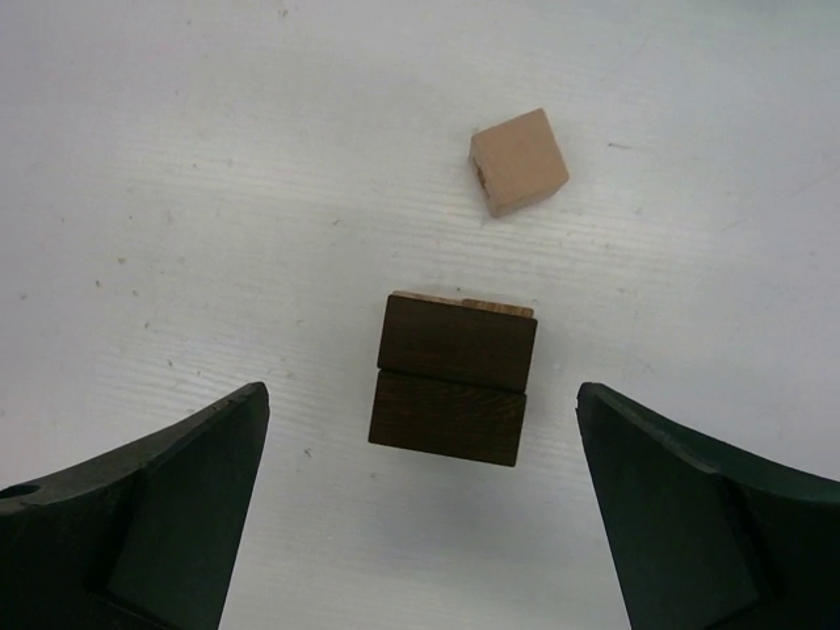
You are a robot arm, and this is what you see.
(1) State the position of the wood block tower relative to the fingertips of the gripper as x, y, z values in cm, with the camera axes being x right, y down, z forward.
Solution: (0.9, 0.5, 5.1)
